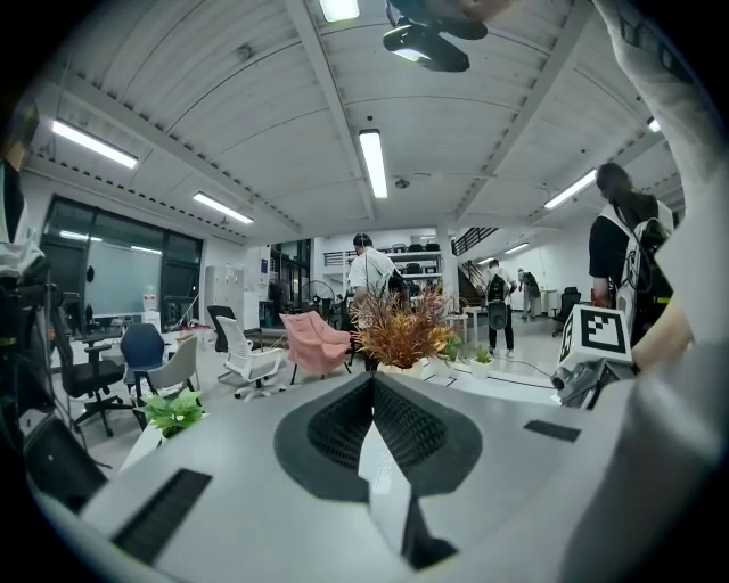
<question>I need to know which of the spot at pixel x=418, y=196 and the spot at pixel x=246, y=196 is farther from the camera.
A) the spot at pixel x=418, y=196
B) the spot at pixel x=246, y=196</question>
<answer>A</answer>
<question>Distance of the spot at pixel x=332, y=196 from the lens?
A) 2.75 meters
B) 4.53 meters
C) 7.48 meters
D) 12.33 meters</question>
<answer>A</answer>
<question>how far between the spot at pixel x=443, y=178 and the spot at pixel x=313, y=312
A) 2.81 meters
B) 1.72 meters</question>
<answer>A</answer>
<question>hey which is further back, the spot at pixel x=432, y=246 or the spot at pixel x=424, y=163
A) the spot at pixel x=424, y=163
B) the spot at pixel x=432, y=246</question>
<answer>B</answer>
